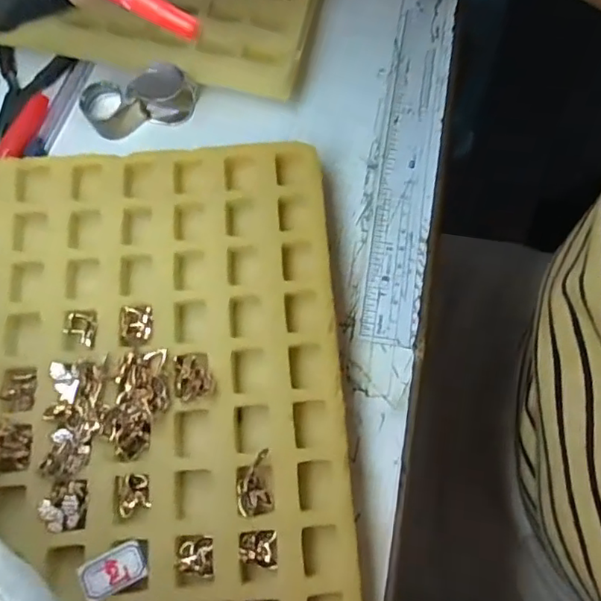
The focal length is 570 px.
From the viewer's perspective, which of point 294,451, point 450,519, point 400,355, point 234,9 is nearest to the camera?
point 294,451

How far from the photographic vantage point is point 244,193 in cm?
28.2

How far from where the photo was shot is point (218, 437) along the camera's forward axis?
0.258 m

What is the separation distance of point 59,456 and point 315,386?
0.361 ft

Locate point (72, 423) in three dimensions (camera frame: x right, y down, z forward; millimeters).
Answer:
(-97, 52, 255)

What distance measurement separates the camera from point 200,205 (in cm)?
28.3

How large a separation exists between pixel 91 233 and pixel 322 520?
0.561 feet

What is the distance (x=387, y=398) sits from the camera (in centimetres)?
27.7

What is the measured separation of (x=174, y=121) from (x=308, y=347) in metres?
0.154

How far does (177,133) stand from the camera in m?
0.323

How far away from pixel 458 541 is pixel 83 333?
366mm

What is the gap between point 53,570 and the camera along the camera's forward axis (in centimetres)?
24.2

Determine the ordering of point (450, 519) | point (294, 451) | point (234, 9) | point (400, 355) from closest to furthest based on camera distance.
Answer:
point (294, 451) → point (400, 355) → point (234, 9) → point (450, 519)

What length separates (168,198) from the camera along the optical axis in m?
0.284

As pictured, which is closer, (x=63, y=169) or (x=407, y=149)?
(x=63, y=169)

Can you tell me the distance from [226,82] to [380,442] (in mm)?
205

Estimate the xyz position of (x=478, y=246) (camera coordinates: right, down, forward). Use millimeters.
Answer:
(200, -61, 629)

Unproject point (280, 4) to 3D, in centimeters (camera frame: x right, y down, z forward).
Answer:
(-1.1, -16.8, 31.3)

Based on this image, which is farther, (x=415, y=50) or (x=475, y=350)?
(x=475, y=350)

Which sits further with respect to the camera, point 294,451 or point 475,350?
point 475,350

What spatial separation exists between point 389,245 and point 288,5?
0.148 m

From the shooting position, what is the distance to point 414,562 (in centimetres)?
47.9

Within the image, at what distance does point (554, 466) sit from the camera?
0.264 metres
